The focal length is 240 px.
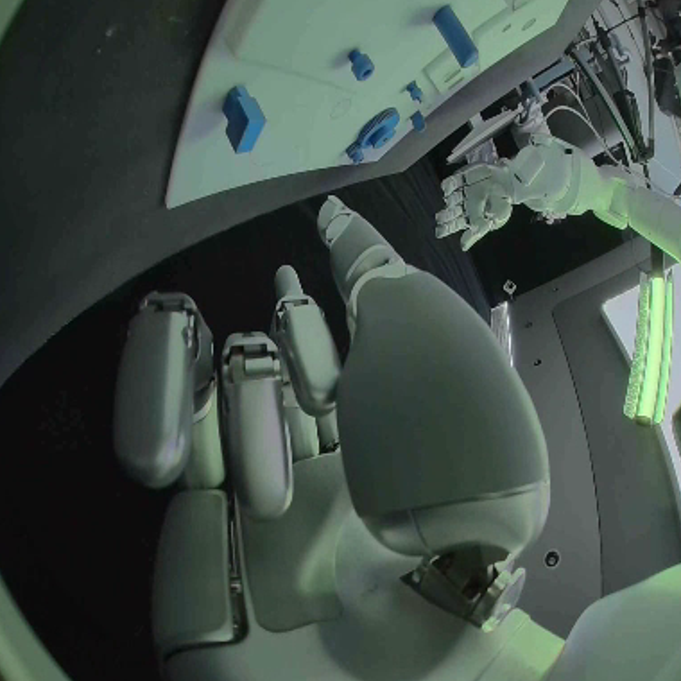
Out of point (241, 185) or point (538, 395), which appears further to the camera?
point (538, 395)

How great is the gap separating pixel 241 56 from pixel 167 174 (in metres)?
0.091

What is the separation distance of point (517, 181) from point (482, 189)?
0.061 metres

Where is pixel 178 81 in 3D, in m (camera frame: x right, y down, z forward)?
(-0.082, -0.097, 0.075)

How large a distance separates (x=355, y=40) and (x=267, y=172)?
13.8cm

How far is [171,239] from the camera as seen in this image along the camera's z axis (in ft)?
0.629

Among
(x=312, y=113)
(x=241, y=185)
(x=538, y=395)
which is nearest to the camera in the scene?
(x=312, y=113)

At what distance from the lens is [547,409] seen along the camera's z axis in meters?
1.474

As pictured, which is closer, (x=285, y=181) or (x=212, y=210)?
(x=212, y=210)

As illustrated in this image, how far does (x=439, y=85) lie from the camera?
21.4 centimetres

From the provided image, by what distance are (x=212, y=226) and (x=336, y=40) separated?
7.99 inches

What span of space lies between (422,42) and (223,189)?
0.199m

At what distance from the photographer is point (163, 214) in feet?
0.508

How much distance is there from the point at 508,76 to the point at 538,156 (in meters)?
0.240

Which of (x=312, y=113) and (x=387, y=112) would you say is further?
(x=387, y=112)

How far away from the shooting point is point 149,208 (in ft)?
0.446

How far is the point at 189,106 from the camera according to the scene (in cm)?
9.0

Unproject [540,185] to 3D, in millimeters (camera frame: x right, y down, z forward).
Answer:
(317, -191, 269)

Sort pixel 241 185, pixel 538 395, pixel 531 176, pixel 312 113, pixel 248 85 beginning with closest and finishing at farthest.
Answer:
pixel 248 85 → pixel 312 113 → pixel 241 185 → pixel 531 176 → pixel 538 395

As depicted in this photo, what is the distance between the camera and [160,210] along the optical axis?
0.147 metres

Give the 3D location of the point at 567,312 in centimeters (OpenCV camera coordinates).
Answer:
(241.7, -17.3, 188.5)

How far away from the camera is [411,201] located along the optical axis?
4.725 ft

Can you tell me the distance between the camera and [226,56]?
76 mm
